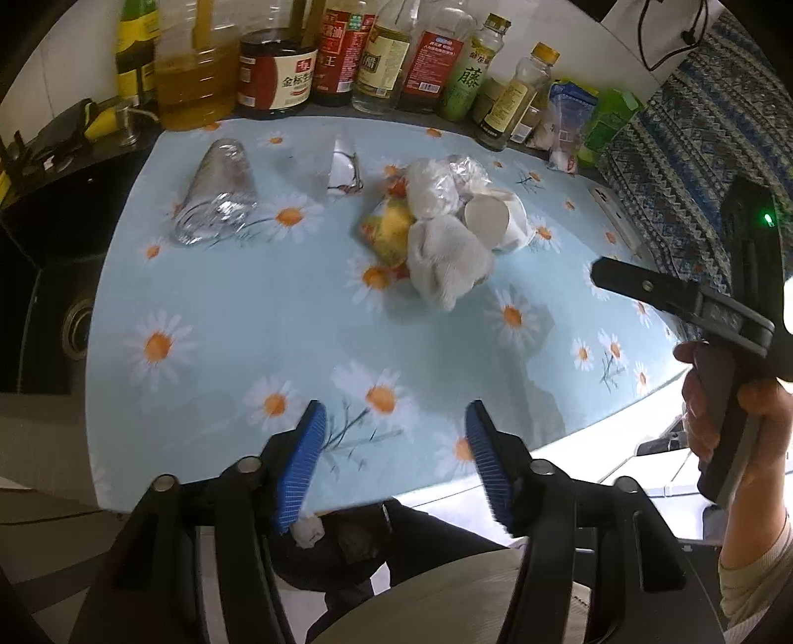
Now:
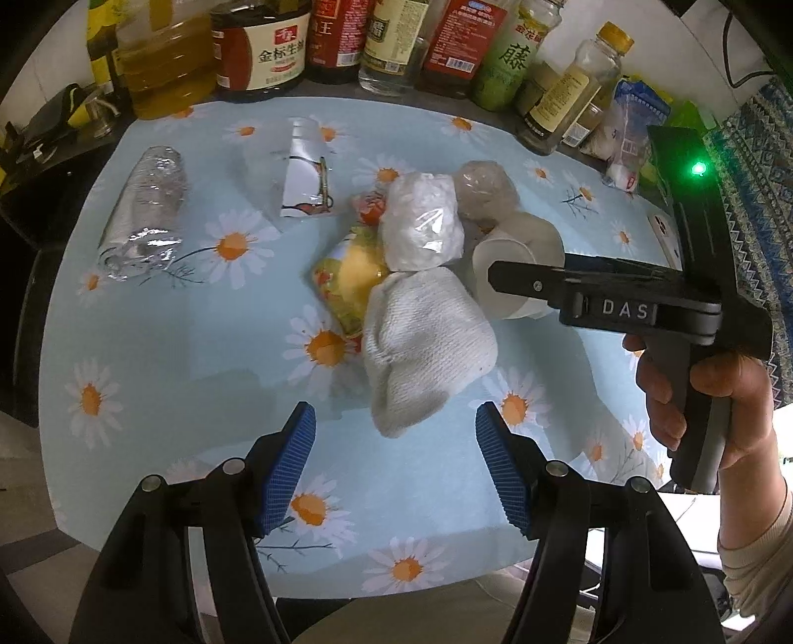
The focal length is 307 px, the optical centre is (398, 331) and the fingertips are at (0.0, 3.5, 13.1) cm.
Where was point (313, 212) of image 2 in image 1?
[350, 192]
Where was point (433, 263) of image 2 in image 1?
[445, 211]
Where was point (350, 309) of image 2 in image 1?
[392, 247]
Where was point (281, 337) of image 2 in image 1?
[341, 272]
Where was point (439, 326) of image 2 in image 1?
[460, 239]
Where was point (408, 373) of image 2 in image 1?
[449, 264]
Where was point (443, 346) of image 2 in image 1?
[465, 249]
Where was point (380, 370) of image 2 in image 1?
[429, 268]
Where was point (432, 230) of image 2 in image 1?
[443, 188]
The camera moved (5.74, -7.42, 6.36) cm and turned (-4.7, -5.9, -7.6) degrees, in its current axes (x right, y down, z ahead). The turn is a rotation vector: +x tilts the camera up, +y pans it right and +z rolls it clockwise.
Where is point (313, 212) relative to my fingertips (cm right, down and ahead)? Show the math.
Same point in image 1: (350, 192)
Lens distortion: small
With the camera's turn undone = (350, 192) rotated by (4.7, 5.9, 7.6) degrees = (402, 158)
Shift in x = 402 - 313 = 89 px
Pixels from centre = 402 - 398 = 4 px
Depth = (focal length · move right - pixels from centre · move ahead) / shift = (307 · 5.74 - 4 · 6.36) / 89 = (1762.18 - 25.44) / 89 = 1736.74 / 89 = 19.5 cm
Right of the camera ≈ -5.8 cm
Down from the camera ≈ -8.1 cm
Offset = (right, down, depth) - fingertips = (-5.8, -8.1, 19.5) - (0.0, 3.5, 13.1) = (-5.8, -11.6, 6.4) cm
Between the fingers? no
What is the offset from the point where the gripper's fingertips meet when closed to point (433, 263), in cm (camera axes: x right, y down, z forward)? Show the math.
Same point in image 1: (445, 211)
Lens distortion: too large to triangulate
Depth ≈ 15.7 cm
Right of the camera = (x - centre x) · depth / focal length = (433 - 398) · 15.7 / 307 = 1.8 cm
Down from the camera = (y - centre y) · depth / focal length = (263 - 331) · 15.7 / 307 = -3.5 cm
Offset = (right, down, depth) - fingertips = (1.8, -3.5, 15.7) - (0.0, 3.5, 13.1) = (1.8, -7.0, 2.6) cm
Between the fingers? no
